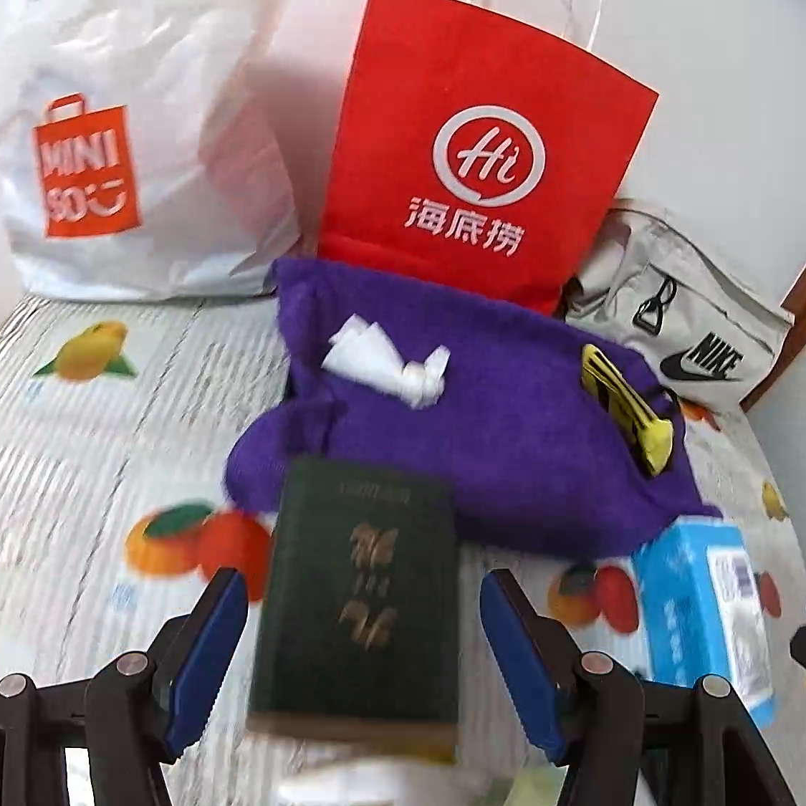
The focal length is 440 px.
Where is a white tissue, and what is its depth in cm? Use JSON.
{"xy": [361, 354], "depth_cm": 29.1}
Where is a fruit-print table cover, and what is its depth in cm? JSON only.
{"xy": [62, 516], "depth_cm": 20.6}
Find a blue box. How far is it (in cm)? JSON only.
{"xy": [699, 600], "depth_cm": 20.0}
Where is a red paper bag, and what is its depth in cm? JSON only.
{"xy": [484, 148], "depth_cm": 25.4}
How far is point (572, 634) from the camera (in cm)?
23.4
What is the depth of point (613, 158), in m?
0.240
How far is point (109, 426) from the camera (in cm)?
24.4
